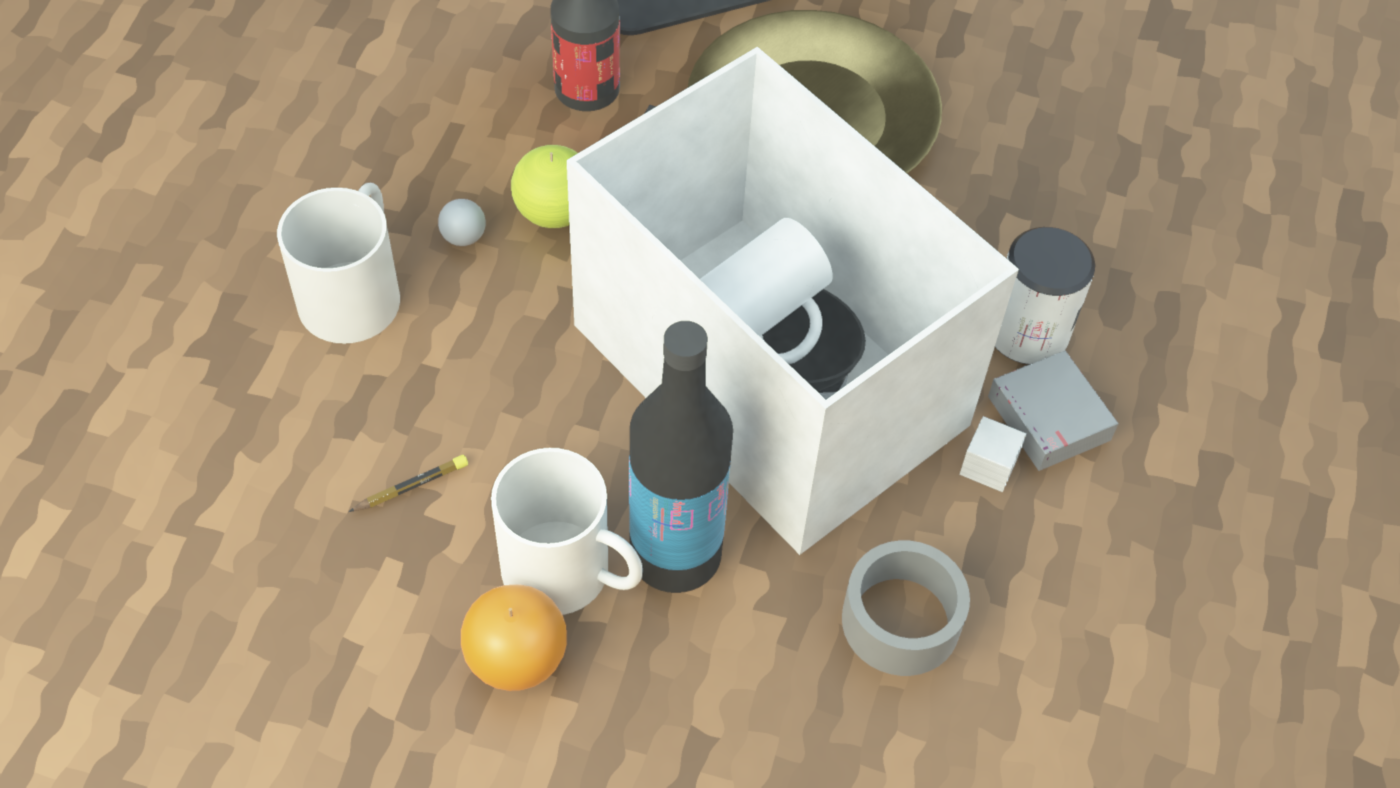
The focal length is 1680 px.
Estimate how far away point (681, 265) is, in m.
1.269
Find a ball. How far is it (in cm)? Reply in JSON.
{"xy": [461, 222], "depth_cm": 151.8}
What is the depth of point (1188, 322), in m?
1.531
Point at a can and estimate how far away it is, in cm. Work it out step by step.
Location: (1044, 293)
Endpoints: (1018, 361), (1062, 229)
Size in pixels = sqrt((1062 - 1018)^2 + (361 - 229)^2) = 139 px
Actual size ≈ 12.4 cm
Distance = focal length * actual size / size in pixels = 1680 * 12.4 / 139 = 149.9 cm
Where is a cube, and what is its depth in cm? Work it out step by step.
Location: (992, 454)
Endpoints: (981, 482), (1004, 425)
Size in pixels = sqrt((1004 - 981)^2 + (482 - 425)^2) = 61 px
Actual size ≈ 5.1 cm
Distance = focal length * actual size / size in pixels = 1680 * 5.1 / 61 = 140.5 cm
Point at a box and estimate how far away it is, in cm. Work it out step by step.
Location: (1053, 410)
Endpoints: (1023, 367), (1081, 452)
Size in pixels = sqrt((1081 - 1023)^2 + (452 - 367)^2) = 103 px
Actual size ≈ 8.9 cm
Distance = focal length * actual size / size in pixels = 1680 * 8.9 / 103 = 145.2 cm
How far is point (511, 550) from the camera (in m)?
1.278
